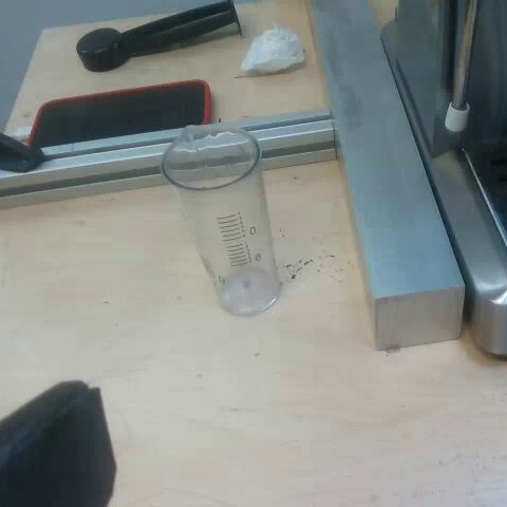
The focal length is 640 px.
### the white crumpled wad, width
5.2 cm

### Say how far the square metal bar at [389, 211] is from the white crumpled wad at [274, 48].
26.4 cm

### Which would the camera see as farther away: the espresso machine or the grooved rail?
The grooved rail

